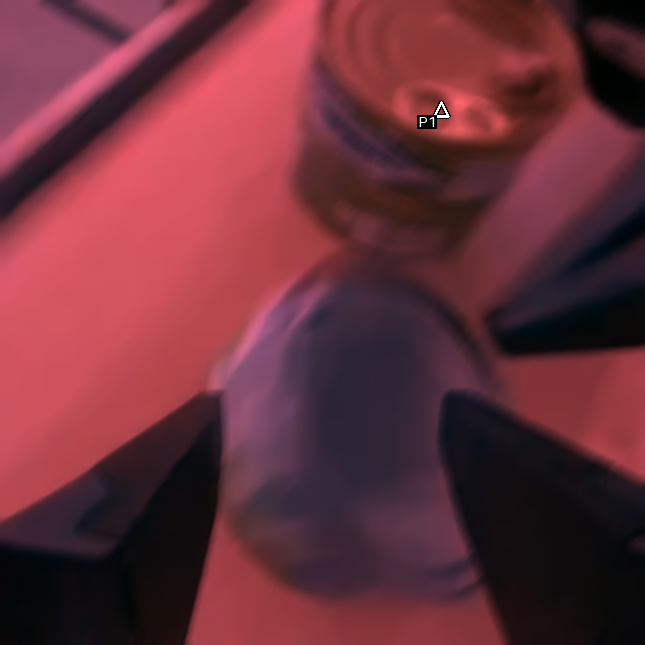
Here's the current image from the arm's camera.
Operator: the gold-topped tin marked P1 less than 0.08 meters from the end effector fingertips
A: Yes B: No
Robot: B
